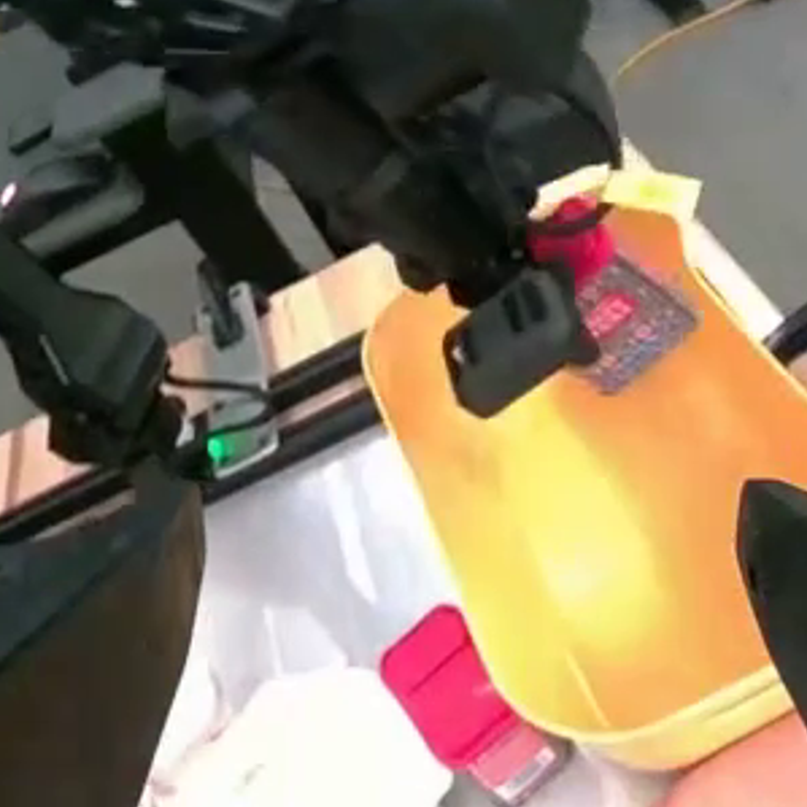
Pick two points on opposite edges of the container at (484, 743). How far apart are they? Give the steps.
Actual span ≈ 9.3 cm
Edges: (406, 635), (533, 789)
Apparent span = √((533 - 406)² + (789 - 635)²) = 200 px
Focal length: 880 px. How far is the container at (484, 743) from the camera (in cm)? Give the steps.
Depth = focal length · actual span / apparent span = 880 · 9.3 / 200 = 40.9 cm
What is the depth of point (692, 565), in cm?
45.3
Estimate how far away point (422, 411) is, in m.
0.506
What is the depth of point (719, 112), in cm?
186.3
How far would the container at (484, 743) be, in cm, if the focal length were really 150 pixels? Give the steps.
Depth = focal length · actual span / apparent span = 150 · 9.3 / 200 = 7.0 cm
